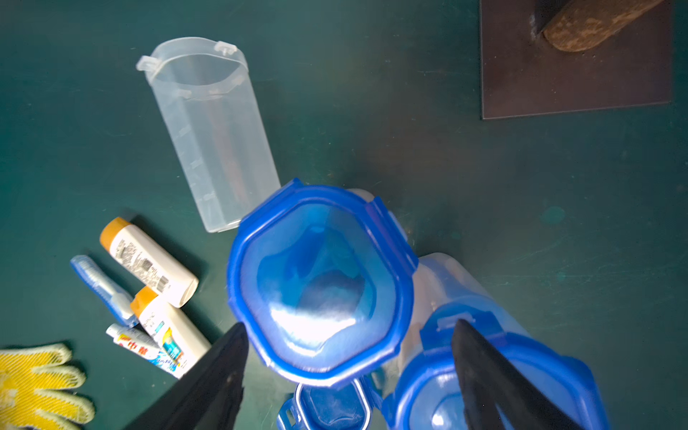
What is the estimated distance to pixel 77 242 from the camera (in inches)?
12.28

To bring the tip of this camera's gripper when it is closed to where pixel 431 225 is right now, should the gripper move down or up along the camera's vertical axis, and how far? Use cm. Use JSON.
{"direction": "up", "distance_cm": 2.8}

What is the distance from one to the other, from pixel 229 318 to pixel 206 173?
170mm

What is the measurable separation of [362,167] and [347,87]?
76 mm

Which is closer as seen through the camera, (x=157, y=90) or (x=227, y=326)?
(x=157, y=90)

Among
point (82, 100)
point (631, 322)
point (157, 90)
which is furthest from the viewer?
point (82, 100)

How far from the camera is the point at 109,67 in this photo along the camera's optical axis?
0.287 meters

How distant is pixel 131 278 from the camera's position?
301 millimetres

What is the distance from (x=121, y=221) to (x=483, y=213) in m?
0.391

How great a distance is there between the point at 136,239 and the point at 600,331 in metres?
0.473

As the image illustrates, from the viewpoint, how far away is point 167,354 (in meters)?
0.269

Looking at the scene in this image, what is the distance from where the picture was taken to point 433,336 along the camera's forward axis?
0.113 meters

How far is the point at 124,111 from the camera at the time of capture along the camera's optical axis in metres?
0.287

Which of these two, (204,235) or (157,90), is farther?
(204,235)

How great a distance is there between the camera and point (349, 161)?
248 mm

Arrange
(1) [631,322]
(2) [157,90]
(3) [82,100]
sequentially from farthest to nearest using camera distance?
(3) [82,100], (1) [631,322], (2) [157,90]

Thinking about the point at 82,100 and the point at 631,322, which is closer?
the point at 631,322

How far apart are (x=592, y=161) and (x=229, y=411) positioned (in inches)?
12.09

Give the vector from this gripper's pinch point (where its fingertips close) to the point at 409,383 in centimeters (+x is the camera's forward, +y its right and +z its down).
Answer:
(1.1, 2.8, 2.5)

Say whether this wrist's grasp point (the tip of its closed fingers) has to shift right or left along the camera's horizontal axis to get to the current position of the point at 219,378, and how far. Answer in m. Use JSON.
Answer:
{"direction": "left", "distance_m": 0.040}

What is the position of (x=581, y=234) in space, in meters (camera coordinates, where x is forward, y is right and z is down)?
(0.219, 0.215, 0.029)

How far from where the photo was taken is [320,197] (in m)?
0.110

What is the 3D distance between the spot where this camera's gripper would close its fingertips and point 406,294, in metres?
0.030

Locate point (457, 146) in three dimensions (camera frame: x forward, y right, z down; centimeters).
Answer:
(23.0, 10.7, -4.9)

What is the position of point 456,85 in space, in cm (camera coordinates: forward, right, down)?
(22.7, 10.5, -10.1)

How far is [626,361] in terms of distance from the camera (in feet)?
0.721

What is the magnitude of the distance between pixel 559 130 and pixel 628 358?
0.203 meters
